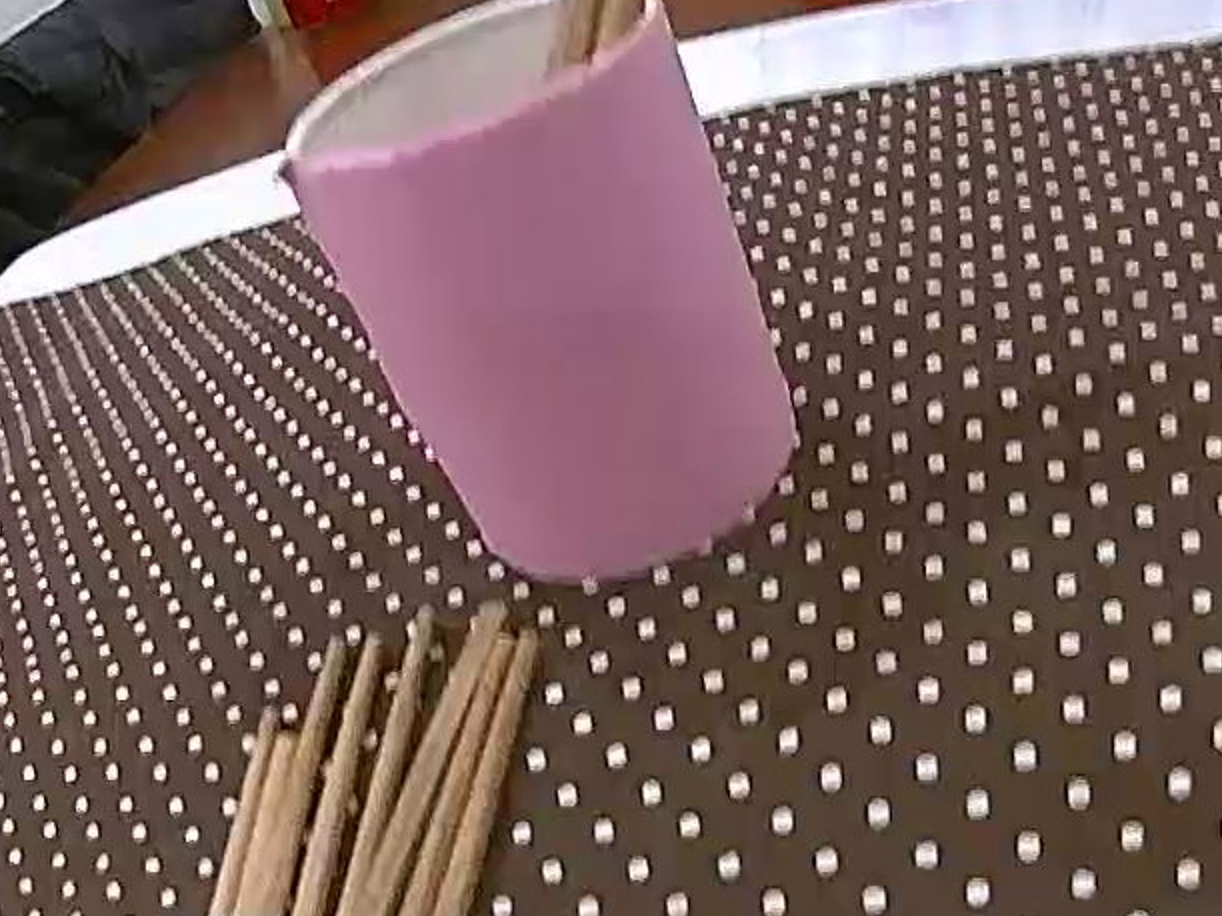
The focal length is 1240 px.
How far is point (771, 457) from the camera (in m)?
0.277
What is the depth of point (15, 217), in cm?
68.4
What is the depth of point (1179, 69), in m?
0.377
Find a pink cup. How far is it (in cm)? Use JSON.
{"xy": [535, 249], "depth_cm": 21.7}
